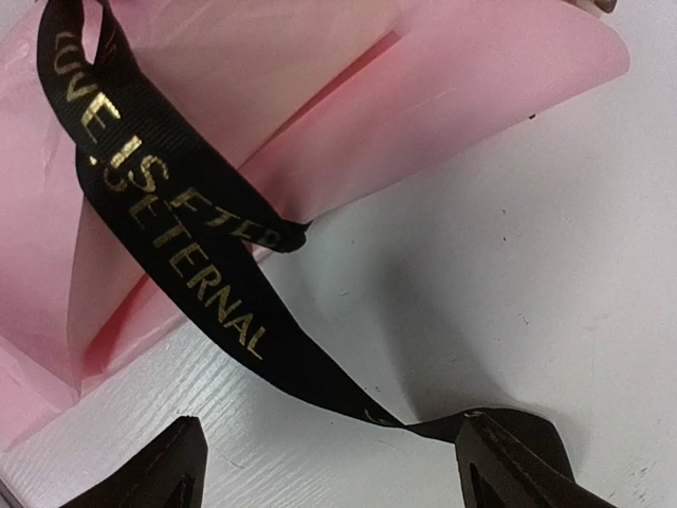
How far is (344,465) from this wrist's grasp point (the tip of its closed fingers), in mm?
68

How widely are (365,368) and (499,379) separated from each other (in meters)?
0.066

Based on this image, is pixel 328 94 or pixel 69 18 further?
pixel 328 94

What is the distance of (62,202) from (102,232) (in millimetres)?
22

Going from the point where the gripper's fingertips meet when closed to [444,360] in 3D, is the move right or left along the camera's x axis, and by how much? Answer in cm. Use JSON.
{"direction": "right", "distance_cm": 4.8}

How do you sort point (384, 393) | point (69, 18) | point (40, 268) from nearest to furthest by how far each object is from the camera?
point (69, 18) < point (40, 268) < point (384, 393)

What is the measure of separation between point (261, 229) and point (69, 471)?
6.98 inches

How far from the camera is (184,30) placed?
0.135 m

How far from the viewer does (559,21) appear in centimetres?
15.0

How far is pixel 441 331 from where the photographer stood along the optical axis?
0.503ft

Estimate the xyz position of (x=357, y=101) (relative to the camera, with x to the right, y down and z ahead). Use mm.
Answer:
(12, -70, 156)

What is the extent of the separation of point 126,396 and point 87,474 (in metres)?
0.059

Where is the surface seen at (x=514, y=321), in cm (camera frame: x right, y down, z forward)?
(8.7, 3.1, 15.6)

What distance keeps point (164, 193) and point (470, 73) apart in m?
0.155

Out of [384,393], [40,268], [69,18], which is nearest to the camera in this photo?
[69,18]

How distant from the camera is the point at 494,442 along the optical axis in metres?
0.076

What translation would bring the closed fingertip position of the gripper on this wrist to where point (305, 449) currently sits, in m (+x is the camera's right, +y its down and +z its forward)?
(-0.014, 0.035, 0.052)

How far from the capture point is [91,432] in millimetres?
139

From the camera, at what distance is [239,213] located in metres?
0.086

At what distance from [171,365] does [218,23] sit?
15.4 cm

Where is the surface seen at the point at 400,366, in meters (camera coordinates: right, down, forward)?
(0.030, 0.048, 0.151)

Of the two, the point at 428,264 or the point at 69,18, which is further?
the point at 428,264

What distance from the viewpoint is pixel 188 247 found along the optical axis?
0.084 m

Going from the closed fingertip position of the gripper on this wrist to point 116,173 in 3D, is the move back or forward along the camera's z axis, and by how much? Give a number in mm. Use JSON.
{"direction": "back", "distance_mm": 29}

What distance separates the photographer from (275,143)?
5.96 inches

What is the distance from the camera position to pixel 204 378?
0.145 m

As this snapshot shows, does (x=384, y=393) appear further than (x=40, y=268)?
Yes
